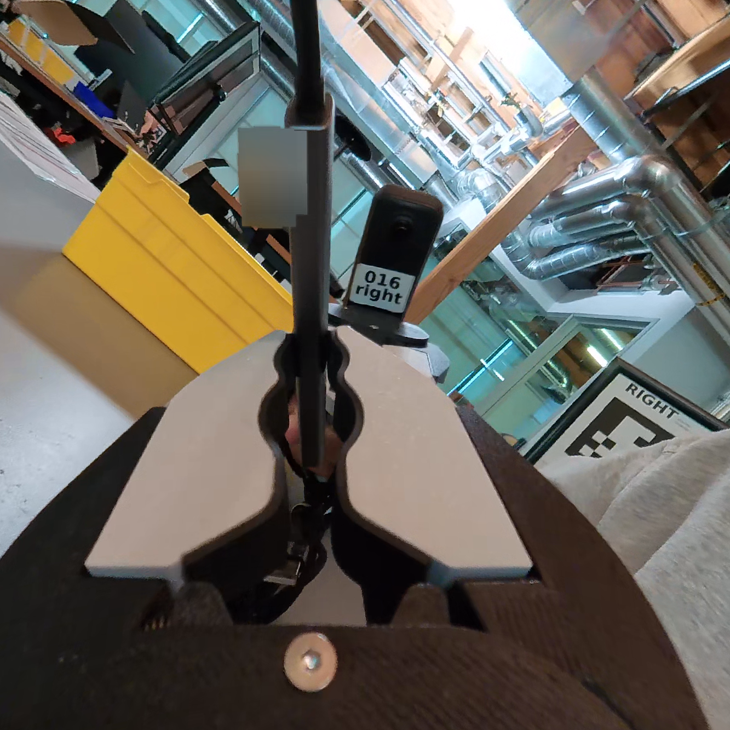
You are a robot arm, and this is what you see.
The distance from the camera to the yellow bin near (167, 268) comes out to 34.8 centimetres.
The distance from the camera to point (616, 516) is 36.5 centimetres.
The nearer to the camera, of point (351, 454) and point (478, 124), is point (351, 454).
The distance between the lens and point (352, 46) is 439.7 centimetres.
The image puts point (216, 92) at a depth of 115.8 centimetres.
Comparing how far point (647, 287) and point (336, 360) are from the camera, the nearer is point (336, 360).
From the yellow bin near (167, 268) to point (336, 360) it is 28.8 centimetres.
